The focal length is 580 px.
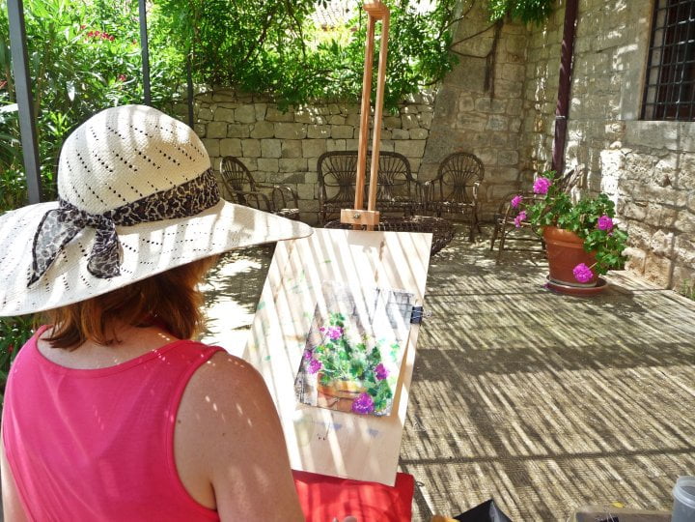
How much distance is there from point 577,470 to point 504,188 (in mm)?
5804

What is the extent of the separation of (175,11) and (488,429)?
5.19m

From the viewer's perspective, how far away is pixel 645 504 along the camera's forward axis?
213 centimetres

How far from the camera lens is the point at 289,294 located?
1655 millimetres

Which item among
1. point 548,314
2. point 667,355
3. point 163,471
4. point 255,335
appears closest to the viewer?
point 163,471

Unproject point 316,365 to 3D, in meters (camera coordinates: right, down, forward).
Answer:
(-0.08, 0.28, 1.52)

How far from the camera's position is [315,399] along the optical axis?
1.46 meters

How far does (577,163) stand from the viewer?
20.2 ft

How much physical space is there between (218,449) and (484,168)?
7.12 m

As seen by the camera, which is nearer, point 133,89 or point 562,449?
point 562,449

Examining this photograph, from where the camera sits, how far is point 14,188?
111 inches

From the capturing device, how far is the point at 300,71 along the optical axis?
6.88 metres

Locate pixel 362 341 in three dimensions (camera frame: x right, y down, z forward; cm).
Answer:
(4, 22, 155)

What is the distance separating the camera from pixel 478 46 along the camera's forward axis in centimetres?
732

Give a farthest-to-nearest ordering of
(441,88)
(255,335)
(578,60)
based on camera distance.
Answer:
(441,88) > (578,60) > (255,335)

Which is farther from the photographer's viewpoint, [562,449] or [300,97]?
[300,97]

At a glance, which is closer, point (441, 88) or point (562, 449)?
point (562, 449)

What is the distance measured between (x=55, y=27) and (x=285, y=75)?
3.61m

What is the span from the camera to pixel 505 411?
2.79 metres

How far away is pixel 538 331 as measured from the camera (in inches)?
151

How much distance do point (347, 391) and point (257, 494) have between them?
0.77m

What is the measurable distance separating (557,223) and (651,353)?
1.55 meters

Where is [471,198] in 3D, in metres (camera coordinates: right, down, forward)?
(1.63, -0.82, 7.57)
